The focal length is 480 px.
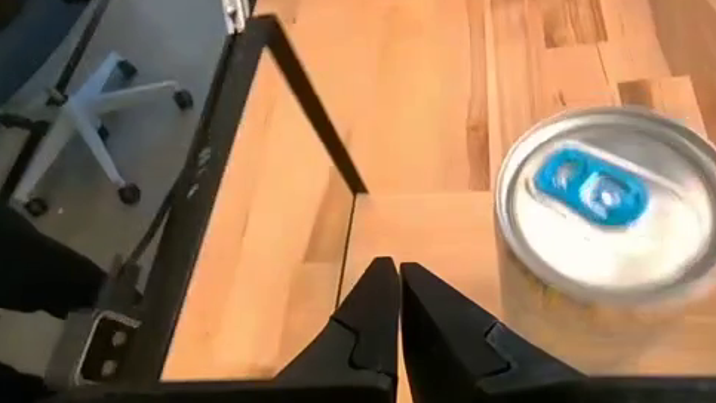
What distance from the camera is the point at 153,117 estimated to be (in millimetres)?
1624

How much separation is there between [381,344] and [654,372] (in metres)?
0.196

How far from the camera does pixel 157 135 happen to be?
62.12 inches

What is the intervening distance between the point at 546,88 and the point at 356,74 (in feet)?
0.494

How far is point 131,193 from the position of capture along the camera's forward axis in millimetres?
1464

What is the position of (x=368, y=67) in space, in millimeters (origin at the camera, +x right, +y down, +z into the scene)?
(9, -112, 401)

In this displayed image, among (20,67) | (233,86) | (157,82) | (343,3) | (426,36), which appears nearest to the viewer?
(233,86)

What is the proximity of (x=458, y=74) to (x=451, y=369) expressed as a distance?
333 millimetres

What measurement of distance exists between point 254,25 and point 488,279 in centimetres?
16.4

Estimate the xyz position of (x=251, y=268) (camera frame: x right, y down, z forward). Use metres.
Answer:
(-0.074, 0.047, 0.337)

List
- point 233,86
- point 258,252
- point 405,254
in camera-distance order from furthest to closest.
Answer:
point 258,252
point 405,254
point 233,86

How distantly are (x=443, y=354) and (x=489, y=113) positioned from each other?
30.0 centimetres

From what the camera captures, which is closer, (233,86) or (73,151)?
(233,86)

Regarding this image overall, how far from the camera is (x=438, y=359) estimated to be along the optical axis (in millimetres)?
73

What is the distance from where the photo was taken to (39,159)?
156.0 cm

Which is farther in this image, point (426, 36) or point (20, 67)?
point (20, 67)

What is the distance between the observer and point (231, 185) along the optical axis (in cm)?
38.0

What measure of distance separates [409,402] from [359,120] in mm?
217

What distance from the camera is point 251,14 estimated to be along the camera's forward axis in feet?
1.603

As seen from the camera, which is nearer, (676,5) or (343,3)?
(676,5)

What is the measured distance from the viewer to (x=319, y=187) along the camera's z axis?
355 mm

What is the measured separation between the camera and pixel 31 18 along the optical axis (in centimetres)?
125.6

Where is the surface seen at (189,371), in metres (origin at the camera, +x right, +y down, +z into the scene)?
(-0.110, 0.110, 0.313)
